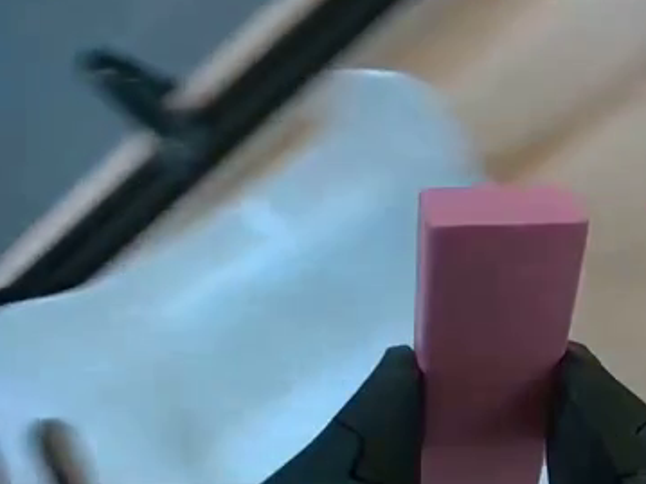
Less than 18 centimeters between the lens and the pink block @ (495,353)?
Yes.
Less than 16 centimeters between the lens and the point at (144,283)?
No.
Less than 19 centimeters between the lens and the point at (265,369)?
No.
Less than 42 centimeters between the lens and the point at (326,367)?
Yes.
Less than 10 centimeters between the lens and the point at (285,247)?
No.
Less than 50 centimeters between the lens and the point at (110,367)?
Yes.
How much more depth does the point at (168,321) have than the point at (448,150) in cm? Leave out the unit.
4.4
